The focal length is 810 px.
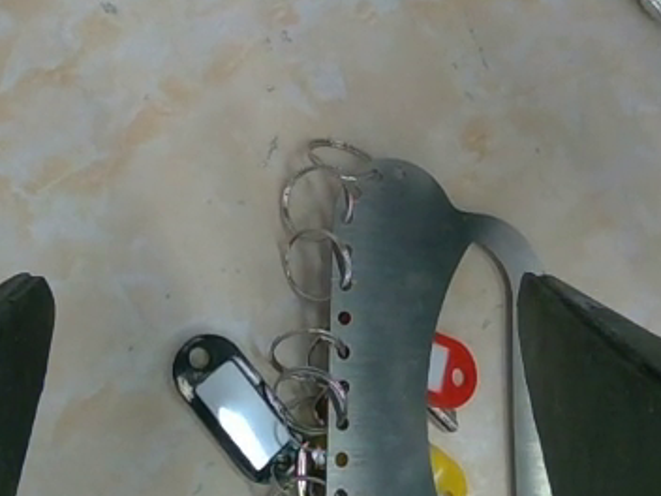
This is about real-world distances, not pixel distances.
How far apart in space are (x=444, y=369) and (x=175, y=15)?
0.468 feet

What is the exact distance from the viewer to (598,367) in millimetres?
114

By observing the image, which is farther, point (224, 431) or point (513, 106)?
point (513, 106)

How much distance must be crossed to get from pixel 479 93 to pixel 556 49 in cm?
3.7

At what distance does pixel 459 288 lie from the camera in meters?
0.270

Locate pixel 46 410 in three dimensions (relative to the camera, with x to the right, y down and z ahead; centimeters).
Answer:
(-8.0, 4.5, 22.8)

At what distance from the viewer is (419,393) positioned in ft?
0.829

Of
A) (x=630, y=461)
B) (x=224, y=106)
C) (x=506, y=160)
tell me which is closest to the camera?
(x=630, y=461)

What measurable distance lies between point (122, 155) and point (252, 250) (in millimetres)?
50

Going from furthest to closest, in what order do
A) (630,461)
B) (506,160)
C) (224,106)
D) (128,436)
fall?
(506,160) > (224,106) > (128,436) > (630,461)

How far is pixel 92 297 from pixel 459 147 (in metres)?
0.131

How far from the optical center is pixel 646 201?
0.296 meters

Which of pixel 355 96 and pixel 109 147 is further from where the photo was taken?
pixel 355 96

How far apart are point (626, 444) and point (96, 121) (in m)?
0.188

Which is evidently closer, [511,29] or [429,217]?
[429,217]

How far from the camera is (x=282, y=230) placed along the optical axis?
25.6cm

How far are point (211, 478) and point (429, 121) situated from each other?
13.5cm

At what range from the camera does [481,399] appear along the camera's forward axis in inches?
10.46

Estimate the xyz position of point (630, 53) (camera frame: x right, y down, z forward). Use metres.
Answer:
(0.112, -0.073, 0.306)

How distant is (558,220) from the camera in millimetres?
285

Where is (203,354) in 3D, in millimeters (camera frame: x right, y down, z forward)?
(-38, 31, 242)

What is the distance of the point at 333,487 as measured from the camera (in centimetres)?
24.0

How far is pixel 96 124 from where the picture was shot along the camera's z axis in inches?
9.62
